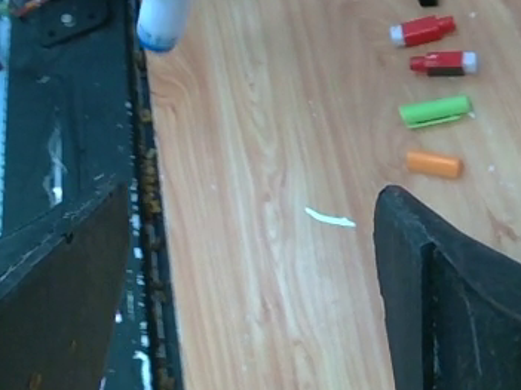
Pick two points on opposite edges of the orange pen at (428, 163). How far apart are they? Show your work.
Actual span ≈ 3.3 cm
Endpoints: (405, 159), (462, 169)
Span in pixels = sqrt((462 - 405)^2 + (169 - 159)^2) = 58 px
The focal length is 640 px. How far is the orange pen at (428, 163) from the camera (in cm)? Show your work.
Depth = focal length * actual span / span in pixels = 640 * 3.3 / 58 = 36.4 cm
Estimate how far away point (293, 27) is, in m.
0.46
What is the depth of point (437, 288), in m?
0.09
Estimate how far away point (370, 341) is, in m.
0.35
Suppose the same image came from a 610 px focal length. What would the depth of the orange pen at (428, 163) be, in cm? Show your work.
Depth = focal length * actual span / span in pixels = 610 * 3.3 / 58 = 34.7 cm
